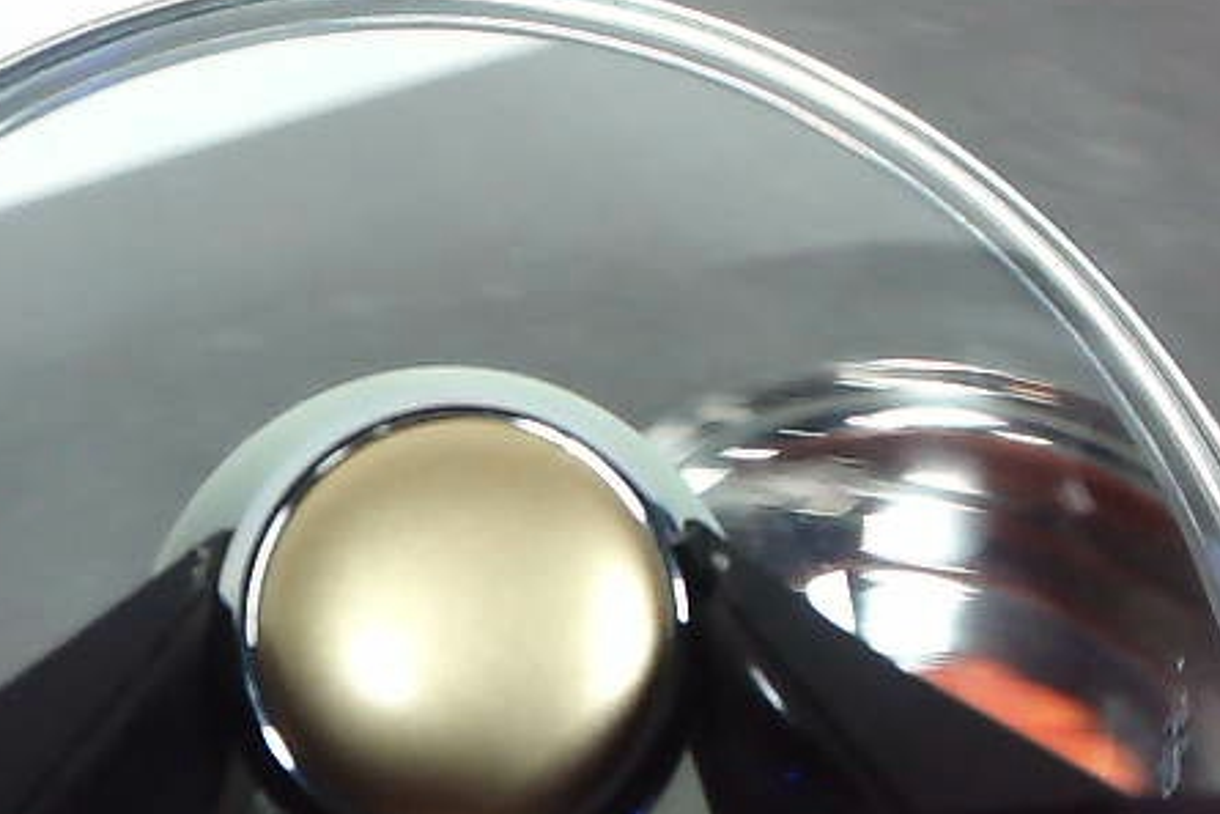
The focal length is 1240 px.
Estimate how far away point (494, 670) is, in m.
0.101
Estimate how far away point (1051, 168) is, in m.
0.669
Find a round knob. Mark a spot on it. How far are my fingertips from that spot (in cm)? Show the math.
Where the fingertips would meet: pixel (458, 565), depth ≈ 13.3 cm
Round knob: pixel (467, 612), depth ≈ 10.3 cm
Forward = object depth - fingertip depth = 10.3 - 13.3 = -3.0 cm
Right of the fingertips ≈ 0.1 cm
Down from the fingertips ≈ -0.2 cm
Total distance = √(forward² + right² + down²) = √((-3.0)² + 0.1² + (-0.2)²) = 3.0 cm
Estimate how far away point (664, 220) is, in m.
0.694
